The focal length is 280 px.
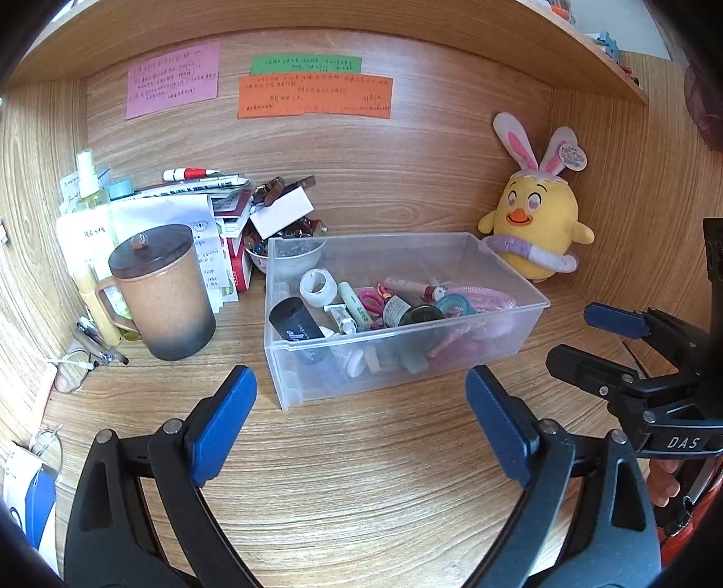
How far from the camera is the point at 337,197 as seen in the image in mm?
389

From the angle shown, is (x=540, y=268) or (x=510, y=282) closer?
(x=510, y=282)

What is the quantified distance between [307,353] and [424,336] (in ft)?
0.278

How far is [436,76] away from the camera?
0.305 meters

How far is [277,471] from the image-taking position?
0.163 meters

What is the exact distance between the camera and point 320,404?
0.216 metres

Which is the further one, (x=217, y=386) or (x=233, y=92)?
(x=233, y=92)

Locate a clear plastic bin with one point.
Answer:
(452,240)

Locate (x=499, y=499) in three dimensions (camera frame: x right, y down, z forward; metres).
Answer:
(0.103, 0.154, 0.144)

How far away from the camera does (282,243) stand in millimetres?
293

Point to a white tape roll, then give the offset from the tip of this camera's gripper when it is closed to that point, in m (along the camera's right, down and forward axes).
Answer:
(317, 286), offset (-0.050, -0.041, 0.189)

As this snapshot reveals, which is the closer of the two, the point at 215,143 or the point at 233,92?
the point at 233,92

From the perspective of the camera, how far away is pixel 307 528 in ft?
0.424

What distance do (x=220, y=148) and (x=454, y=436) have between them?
1.391 ft

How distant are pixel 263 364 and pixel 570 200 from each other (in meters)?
0.461

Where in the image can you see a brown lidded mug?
(161, 290)

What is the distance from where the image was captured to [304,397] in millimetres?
209

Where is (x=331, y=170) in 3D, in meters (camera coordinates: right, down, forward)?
(-0.042, -0.172, 0.364)

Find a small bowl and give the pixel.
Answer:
[260, 253]

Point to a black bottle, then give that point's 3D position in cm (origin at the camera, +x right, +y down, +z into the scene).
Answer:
(296,324), at (-4.1, 2.0, 17.4)

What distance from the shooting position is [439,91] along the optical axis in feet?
1.052

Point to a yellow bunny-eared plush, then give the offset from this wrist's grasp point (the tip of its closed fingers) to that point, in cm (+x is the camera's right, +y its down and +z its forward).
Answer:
(536,222), offset (25.3, -13.6, 20.5)

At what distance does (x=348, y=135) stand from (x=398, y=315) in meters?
0.264
